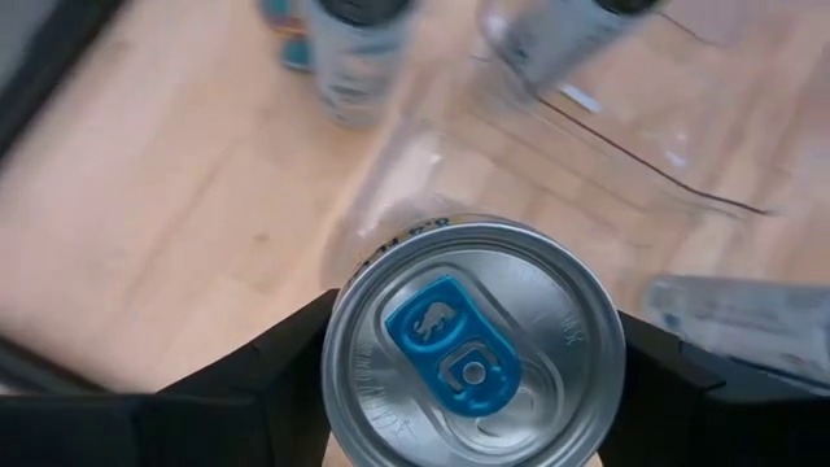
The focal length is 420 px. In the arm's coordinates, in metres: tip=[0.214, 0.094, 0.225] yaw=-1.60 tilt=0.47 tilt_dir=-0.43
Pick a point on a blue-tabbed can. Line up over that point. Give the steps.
Blue-tabbed can: pixel (472, 344)
Where the gripper would land: (457, 311)
Offset right in the picture ~ -0.006 m (measured in the arm's xy plane; from this camera angle, the point appears right of the landing spot)
Offset up in the picture ~ -0.004 m
Picture right, in the arm's axes = (cos(yaw), sin(yaw)) = (cos(-1.60), sin(-1.60)) = (-0.029, -1.000)
Picture up, in the arm's axes = (-sin(yaw), cos(yaw)) = (1.000, -0.029)
Move = offset right * picture right + offset up * picture up = -0.006 * (-0.029, -1.000) + (-0.004) * (1.000, -0.029) = (-0.004, 0.006) m
Target = tip + move = (0.214, 0.094) + (-0.004, 0.006) = (0.210, 0.100) m
Distance to move = sqrt((-0.004)**2 + 0.006**2) = 0.007 m
Already lined up (within 0.02 m)? 0.007 < 0.02, so yes
